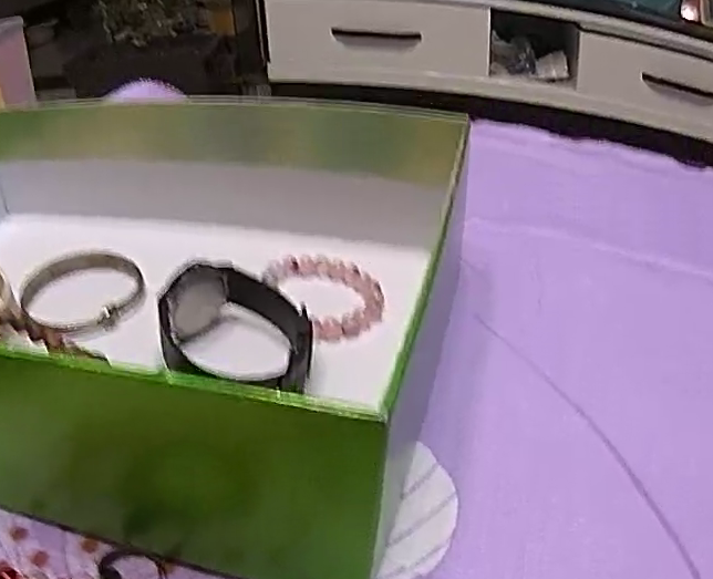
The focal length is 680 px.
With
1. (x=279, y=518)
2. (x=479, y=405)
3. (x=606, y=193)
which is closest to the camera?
(x=279, y=518)

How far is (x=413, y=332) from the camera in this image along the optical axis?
0.160 meters

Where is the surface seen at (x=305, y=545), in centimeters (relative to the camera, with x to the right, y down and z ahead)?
(-1.2, 6.3, 16.2)

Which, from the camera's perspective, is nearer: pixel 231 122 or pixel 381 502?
pixel 381 502

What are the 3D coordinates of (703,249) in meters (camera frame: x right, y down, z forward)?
(0.214, -0.036, 0.382)

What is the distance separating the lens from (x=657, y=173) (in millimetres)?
479

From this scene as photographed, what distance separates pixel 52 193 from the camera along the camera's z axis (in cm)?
36.9

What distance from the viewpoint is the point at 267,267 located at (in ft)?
1.054

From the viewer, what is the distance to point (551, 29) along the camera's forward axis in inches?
69.98

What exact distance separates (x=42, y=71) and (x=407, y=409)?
3042 mm

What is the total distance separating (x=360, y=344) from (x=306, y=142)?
0.107 metres

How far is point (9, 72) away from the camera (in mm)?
527

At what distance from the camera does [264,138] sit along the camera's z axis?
32.7 centimetres

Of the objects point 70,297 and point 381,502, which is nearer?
point 381,502

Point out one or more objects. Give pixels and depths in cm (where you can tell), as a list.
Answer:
- black watch (233,330): 28.1 cm
- green box (89,441): 16.2 cm
- silver bangle (83,291)
- pink bead bracelet (329,297)

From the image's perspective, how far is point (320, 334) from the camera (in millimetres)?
278

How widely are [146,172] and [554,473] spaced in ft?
0.825

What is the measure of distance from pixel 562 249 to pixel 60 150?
278mm
